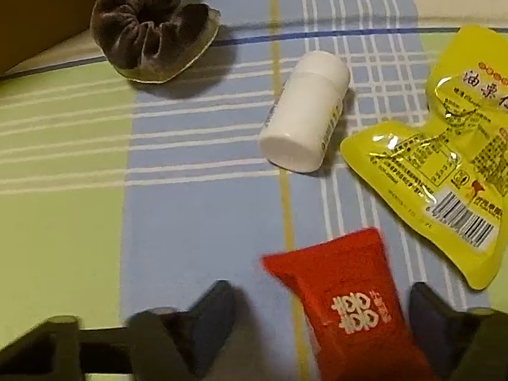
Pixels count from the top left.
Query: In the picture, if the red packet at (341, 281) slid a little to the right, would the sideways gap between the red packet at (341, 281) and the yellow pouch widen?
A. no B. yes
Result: A
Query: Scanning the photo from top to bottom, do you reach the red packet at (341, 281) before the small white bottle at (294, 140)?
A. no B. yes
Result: A
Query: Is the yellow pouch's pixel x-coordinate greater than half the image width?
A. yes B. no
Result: A
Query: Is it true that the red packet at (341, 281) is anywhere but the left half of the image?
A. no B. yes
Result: B
